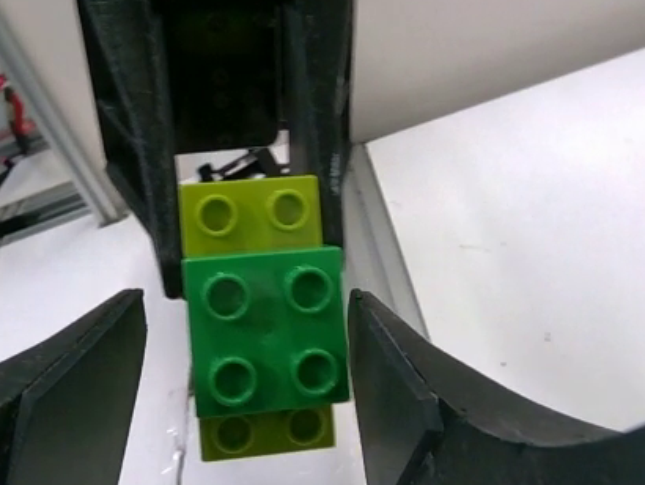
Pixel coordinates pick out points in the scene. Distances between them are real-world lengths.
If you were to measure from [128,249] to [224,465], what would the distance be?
399 millimetres

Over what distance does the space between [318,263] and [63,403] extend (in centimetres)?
5.8

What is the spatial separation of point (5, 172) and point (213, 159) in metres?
1.01

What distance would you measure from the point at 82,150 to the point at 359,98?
1.244 feet

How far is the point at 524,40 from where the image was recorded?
80.9 centimetres

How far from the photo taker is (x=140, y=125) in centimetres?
15.2

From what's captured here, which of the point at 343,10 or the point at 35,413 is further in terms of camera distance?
the point at 343,10

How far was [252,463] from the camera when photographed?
0.47 metres

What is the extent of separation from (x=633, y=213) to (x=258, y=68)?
0.46 m

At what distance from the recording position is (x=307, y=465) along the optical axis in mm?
451

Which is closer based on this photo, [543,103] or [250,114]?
[250,114]

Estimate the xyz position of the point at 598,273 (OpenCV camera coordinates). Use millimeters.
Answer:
(220, 24, 513)

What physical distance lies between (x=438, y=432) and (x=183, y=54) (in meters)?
0.16

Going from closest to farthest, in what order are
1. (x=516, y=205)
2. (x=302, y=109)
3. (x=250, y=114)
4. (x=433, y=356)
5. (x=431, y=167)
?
(x=433, y=356), (x=302, y=109), (x=250, y=114), (x=516, y=205), (x=431, y=167)

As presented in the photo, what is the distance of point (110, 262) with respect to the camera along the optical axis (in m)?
0.78

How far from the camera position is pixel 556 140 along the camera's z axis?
0.67 meters

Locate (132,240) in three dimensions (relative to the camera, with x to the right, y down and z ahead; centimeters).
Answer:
(-25.4, -0.3, 80.9)

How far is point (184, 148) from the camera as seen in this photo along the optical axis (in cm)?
21.0

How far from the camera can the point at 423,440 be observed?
78 mm

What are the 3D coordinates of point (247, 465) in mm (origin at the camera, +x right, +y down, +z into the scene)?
(-57, 169, 470)

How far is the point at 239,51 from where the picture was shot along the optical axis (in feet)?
0.65

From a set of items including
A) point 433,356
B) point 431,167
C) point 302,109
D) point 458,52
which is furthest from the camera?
point 458,52

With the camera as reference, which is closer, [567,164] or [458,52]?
[567,164]
